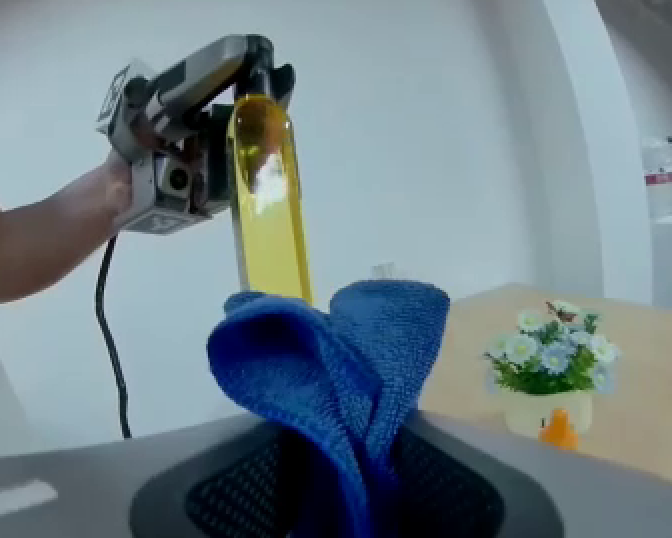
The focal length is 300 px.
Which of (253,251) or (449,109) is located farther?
(449,109)

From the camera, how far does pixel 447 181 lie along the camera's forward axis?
105.2cm

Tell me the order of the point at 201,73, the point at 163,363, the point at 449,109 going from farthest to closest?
the point at 449,109
the point at 163,363
the point at 201,73

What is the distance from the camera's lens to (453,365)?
63.4cm

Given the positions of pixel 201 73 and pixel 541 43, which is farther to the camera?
pixel 541 43

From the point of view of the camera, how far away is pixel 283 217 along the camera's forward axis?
0.193 metres

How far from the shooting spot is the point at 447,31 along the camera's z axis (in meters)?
1.008

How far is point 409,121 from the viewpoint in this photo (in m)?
1.003

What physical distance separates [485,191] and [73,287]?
1497mm

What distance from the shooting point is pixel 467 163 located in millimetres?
1067

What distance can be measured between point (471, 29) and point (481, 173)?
2.207 ft

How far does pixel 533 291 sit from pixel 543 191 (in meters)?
0.509

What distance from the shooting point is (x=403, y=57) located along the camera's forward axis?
0.979 metres

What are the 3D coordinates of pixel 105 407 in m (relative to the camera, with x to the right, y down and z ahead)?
(-0.770, 0.460, 0.826)

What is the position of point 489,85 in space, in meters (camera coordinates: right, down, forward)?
(0.642, -0.779, 1.066)

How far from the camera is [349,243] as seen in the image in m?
0.989

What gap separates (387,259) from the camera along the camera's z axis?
1022 mm

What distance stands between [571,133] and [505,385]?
116.5 centimetres

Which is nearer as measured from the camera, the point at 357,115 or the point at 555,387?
the point at 555,387

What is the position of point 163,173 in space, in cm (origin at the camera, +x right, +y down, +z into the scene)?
(-13.1, -7.2, 20.6)

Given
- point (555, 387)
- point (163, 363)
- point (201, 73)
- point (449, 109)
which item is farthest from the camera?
point (449, 109)

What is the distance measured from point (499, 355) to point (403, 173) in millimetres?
804

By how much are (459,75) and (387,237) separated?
0.745 meters
